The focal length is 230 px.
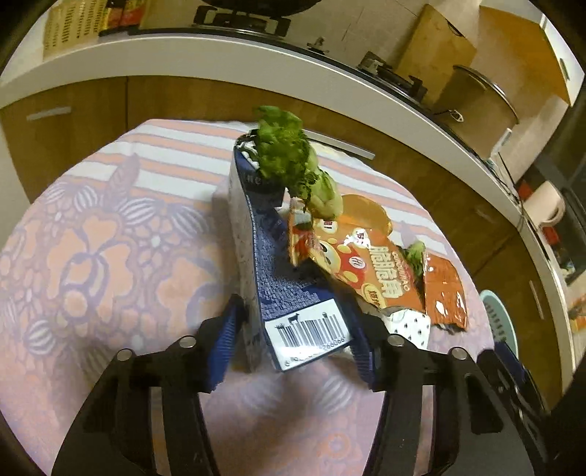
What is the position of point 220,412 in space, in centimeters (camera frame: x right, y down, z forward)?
(-4.0, 9.3, 9.3)

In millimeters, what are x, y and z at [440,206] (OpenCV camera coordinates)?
(330, -81, 423)

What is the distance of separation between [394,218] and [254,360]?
222mm

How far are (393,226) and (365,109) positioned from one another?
6.06 inches

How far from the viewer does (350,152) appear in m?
0.307

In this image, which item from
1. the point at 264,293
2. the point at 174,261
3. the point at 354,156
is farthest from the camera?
the point at 354,156

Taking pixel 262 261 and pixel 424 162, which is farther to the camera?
pixel 424 162

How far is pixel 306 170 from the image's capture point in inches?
3.92

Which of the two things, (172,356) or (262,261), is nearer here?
(172,356)

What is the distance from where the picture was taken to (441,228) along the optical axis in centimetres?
49.4

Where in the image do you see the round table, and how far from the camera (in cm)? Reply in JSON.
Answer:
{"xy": [110, 256], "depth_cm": 11.3}

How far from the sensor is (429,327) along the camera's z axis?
159 mm

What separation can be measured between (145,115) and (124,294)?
0.848ft

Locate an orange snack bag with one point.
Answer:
[363, 267]

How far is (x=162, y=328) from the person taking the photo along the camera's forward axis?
4.20 inches

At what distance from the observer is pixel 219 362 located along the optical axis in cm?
7.4

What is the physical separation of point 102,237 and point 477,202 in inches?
26.10

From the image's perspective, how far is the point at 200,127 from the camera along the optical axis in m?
0.210

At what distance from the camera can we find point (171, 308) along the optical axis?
0.115 m
